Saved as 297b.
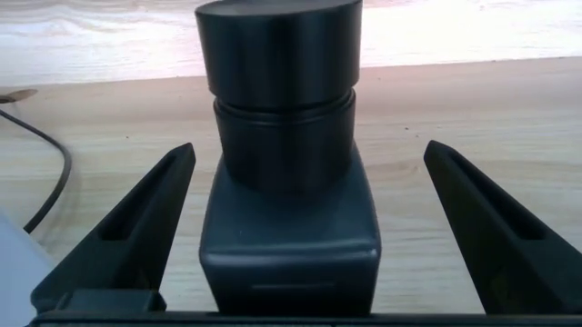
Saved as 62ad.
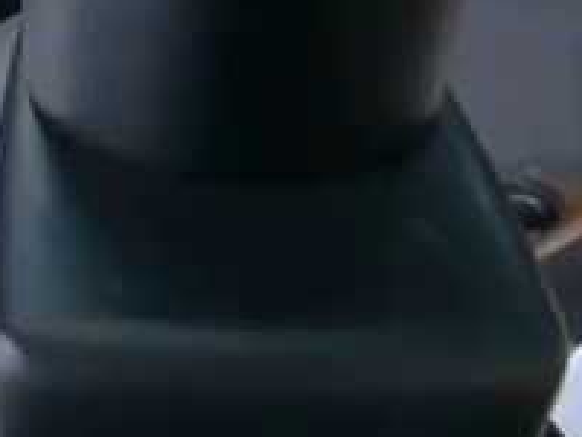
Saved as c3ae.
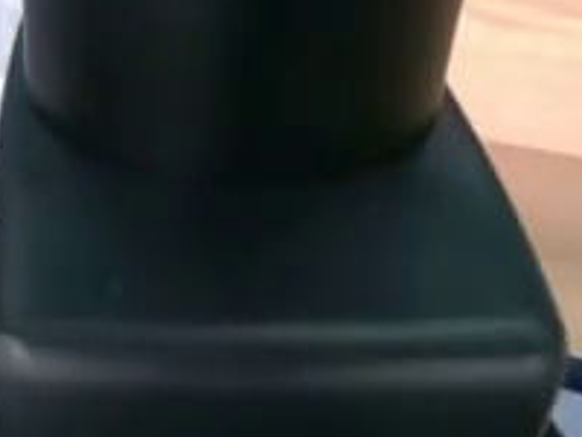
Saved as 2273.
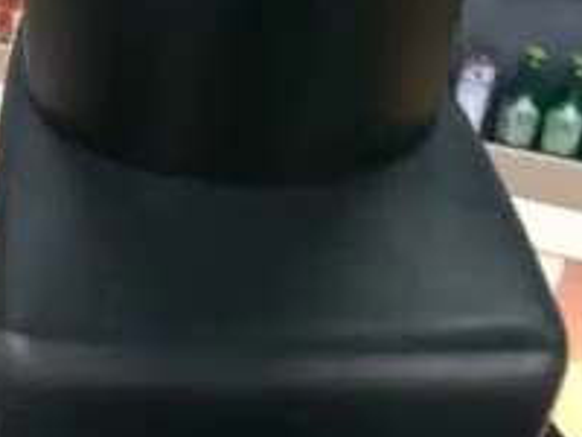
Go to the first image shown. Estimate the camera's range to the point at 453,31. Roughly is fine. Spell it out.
Fifteen inches
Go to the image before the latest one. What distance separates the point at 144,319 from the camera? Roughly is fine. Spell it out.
Two inches
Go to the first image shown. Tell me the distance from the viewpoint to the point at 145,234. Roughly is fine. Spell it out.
Three inches
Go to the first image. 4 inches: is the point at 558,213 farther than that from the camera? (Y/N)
Y
